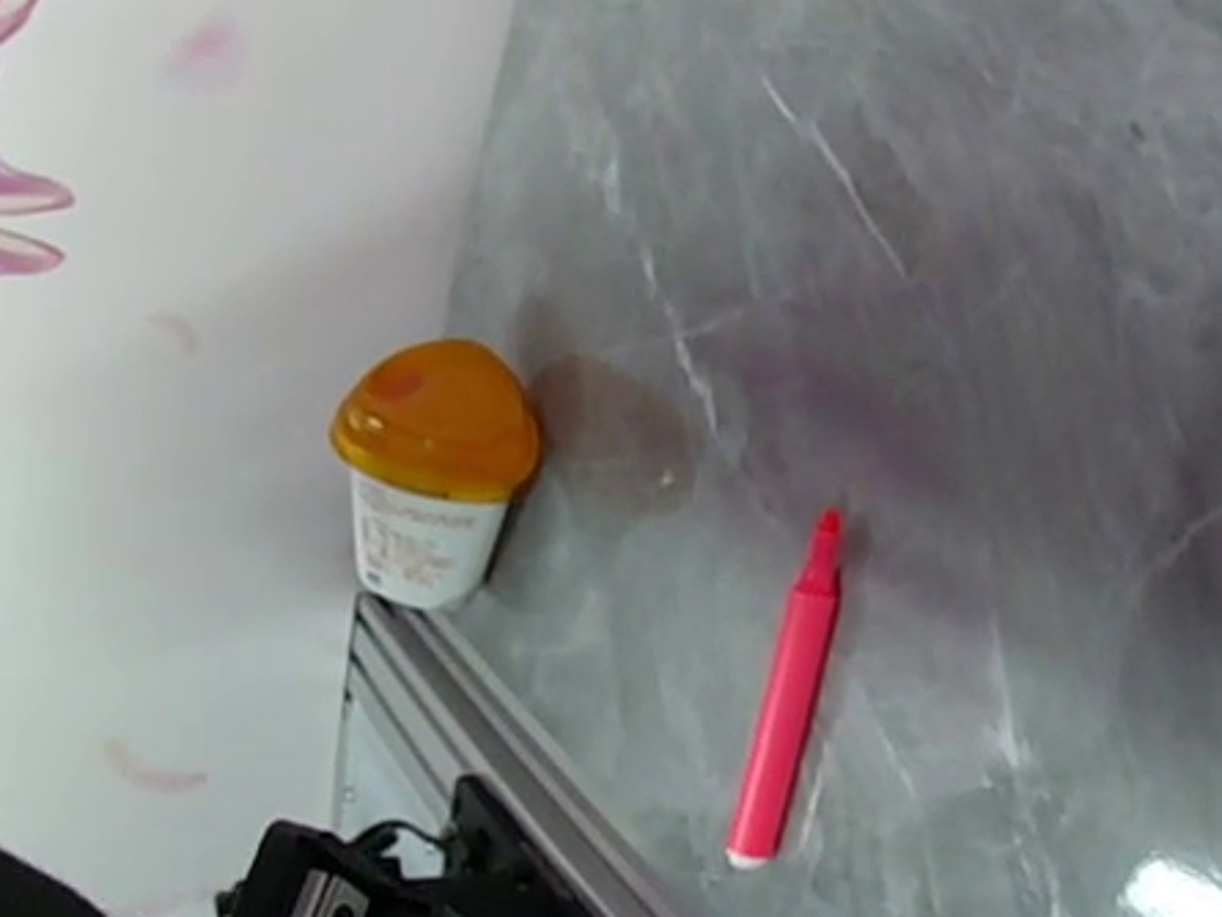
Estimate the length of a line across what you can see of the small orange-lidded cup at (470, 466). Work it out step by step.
Real size ≈ 8.6 cm
Edge pixels: (353, 492), (538, 452)
Size in pixels = √((538 − 353)² + (492 − 452)²) = 189 px
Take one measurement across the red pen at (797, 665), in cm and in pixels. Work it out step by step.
Real size ≈ 12.3 cm
Edge pixels: (746, 869), (836, 513)
Size in pixels = √((836 − 746)² + (869 − 513)²) = 367 px
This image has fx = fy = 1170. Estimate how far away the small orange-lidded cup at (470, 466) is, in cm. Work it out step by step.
Distance from the camera = focal length × real size / size in pixels = 1170 × 8.6 / 189 = 53.2 cm
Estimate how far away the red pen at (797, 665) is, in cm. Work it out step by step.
Distance from the camera = focal length × real size / size in pixels = 1170 × 12.3 / 367 = 39.2 cm
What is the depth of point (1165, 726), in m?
0.266
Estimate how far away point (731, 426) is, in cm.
41.9
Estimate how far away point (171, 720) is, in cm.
70.6
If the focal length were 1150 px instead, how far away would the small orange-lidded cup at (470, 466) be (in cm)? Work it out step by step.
Distance from the camera = focal length × real size / size in pixels = 1150 × 8.6 / 189 = 52.3 cm
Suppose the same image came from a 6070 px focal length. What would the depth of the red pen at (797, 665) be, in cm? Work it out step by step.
Distance from the camera = focal length × real size / size in pixels = 6070 × 12.3 / 367 = 203.4 cm
